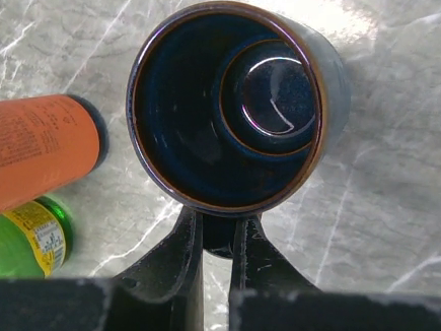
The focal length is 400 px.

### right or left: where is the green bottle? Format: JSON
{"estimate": "left"}

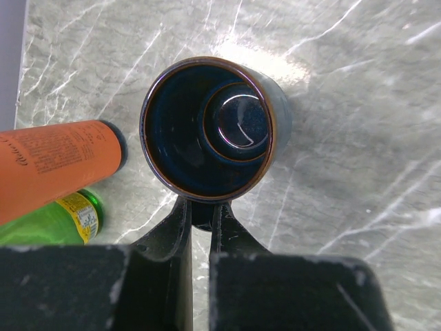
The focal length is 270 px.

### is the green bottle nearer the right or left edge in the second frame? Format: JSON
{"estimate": "left"}

